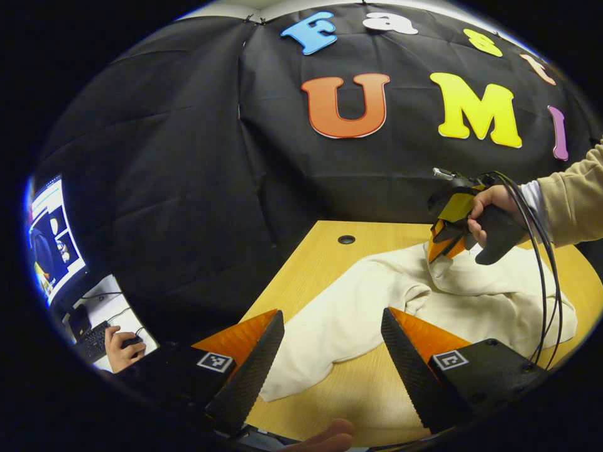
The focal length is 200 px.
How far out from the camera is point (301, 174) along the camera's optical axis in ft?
2.360

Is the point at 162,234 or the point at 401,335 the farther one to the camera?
the point at 162,234

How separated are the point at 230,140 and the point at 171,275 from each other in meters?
0.609

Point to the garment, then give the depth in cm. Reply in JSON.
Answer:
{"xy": [374, 307], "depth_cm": 30.9}

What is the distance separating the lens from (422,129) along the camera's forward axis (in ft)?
1.592

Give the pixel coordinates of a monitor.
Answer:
(51,239)

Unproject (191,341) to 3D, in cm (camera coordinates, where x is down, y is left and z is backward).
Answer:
(58.4, 54.4, -68.1)

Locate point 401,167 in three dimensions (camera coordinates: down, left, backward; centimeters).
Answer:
(-22.0, -31.9, -57.1)

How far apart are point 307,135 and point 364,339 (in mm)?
697

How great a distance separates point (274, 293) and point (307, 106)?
68.8 centimetres

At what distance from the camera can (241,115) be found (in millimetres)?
667

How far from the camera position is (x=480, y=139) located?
0.397 metres

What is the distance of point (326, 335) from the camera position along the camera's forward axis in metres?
0.275

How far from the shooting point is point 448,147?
1.539 feet

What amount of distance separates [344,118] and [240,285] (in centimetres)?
86.1

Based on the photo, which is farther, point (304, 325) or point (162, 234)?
point (162, 234)

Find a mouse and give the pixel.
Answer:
[134, 341]

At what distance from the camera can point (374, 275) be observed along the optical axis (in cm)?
39.1

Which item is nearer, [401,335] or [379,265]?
[401,335]

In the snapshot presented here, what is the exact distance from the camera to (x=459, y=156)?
460 mm
